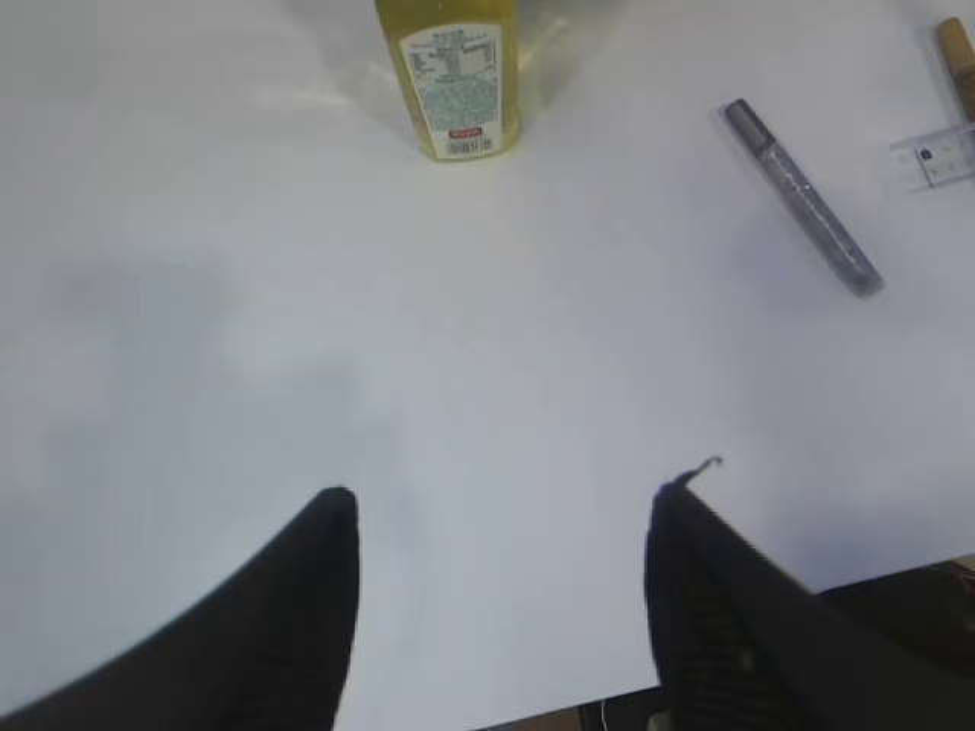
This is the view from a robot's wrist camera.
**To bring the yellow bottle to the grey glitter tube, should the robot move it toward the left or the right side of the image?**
Right.

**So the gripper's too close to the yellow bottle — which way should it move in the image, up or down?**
Down.

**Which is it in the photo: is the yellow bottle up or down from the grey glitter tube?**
Up.

